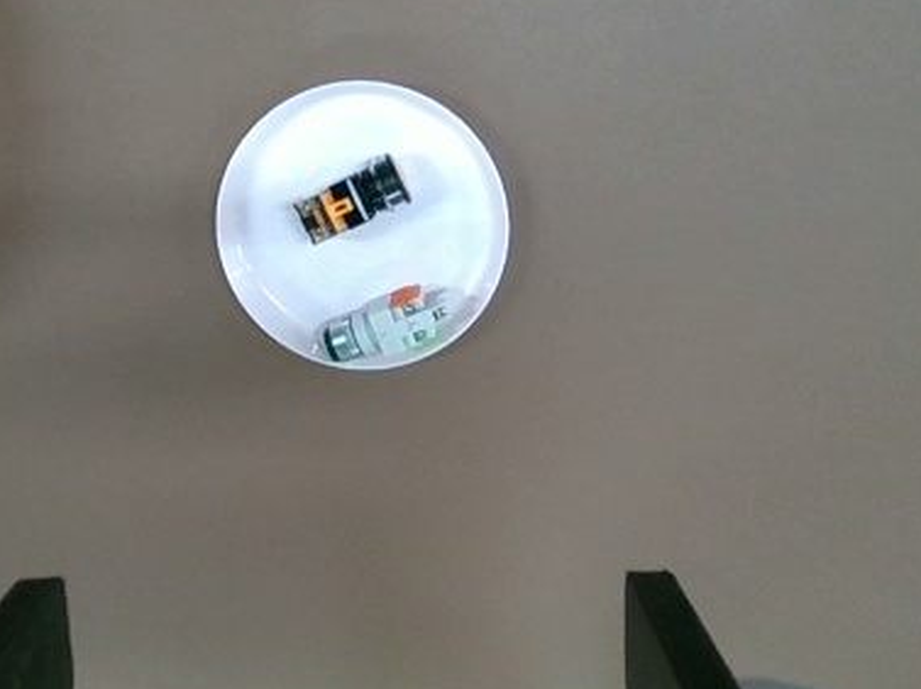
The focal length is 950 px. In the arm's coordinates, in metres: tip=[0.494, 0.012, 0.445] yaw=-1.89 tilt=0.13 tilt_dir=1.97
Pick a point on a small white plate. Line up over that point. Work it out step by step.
Small white plate: at (448, 238)
Going straight down, the gripper lands at: (452, 203)
Error right in the picture ≈ -0.002 m
Error up in the picture ≈ -0.022 m
Picture right, in the arm's axes = (cos(yaw), sin(yaw)) = (cos(-1.89), sin(-1.89)) = (-0.314, -0.949)
Picture up, in the arm's axes = (-sin(yaw), cos(yaw)) = (0.949, -0.314)
Move = error right * picture right + error up * picture up = -0.002 * (-0.314, -0.949) + (-0.022) * (0.949, -0.314) = (-0.020, 0.009) m
Target = tip + move = (0.494, 0.012) + (-0.020, 0.009) = (0.474, 0.021) m
Length of the move = sqrt((-0.020)^2 + 0.009^2) = 0.022 m
Lined up before moving (within 0.02 m)? 0.022 >= 0.02, so no
